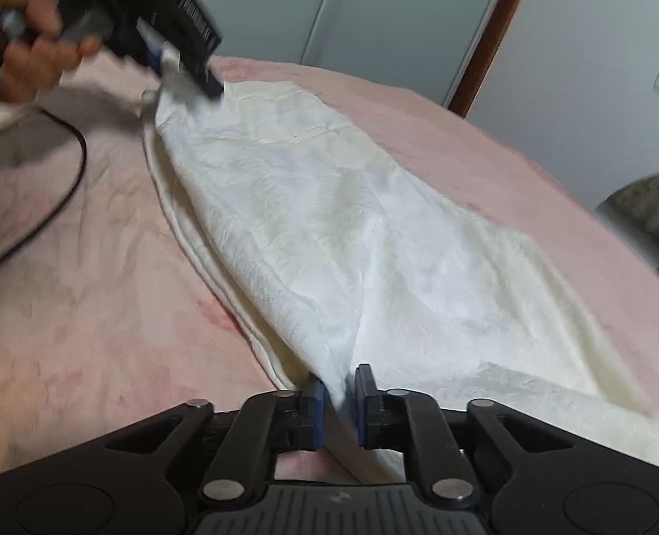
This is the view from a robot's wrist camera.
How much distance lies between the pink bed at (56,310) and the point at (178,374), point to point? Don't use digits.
Seven centimetres

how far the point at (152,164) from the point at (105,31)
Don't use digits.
Eleven centimetres

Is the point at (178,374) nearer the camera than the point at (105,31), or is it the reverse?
The point at (178,374)

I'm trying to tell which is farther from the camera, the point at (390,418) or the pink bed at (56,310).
The pink bed at (56,310)

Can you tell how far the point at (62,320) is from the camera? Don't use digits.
Fourteen centimetres

